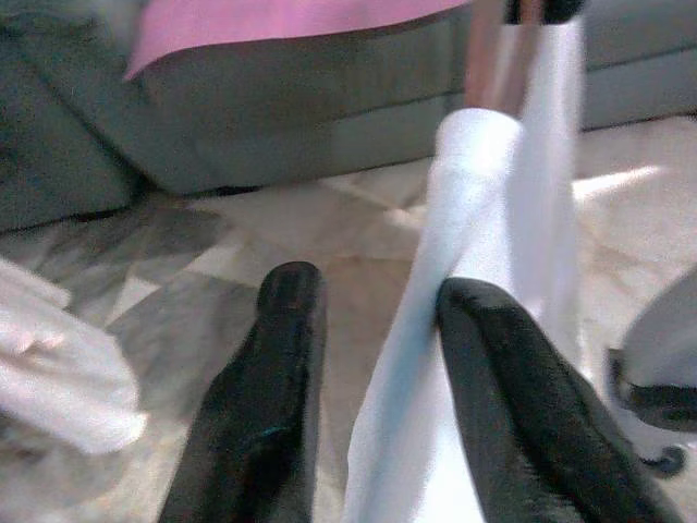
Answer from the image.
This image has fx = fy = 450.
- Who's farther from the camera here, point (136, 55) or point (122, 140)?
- point (122, 140)
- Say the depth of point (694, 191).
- approx. 86.4 cm
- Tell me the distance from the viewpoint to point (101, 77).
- approx. 82.1 cm
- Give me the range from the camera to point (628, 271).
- approx. 81.0 cm
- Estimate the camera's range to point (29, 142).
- approx. 92.2 cm
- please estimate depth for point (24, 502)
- approx. 80.6 cm
